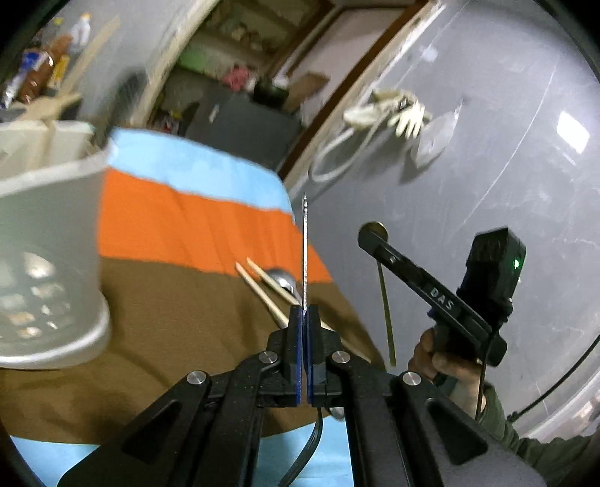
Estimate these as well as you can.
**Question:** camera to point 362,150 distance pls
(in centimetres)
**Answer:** Point 362,150 is at a depth of 84.0 centimetres.

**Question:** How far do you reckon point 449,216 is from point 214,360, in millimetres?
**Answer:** Straight-line distance, point 449,216 to point 214,360: 761 millimetres.

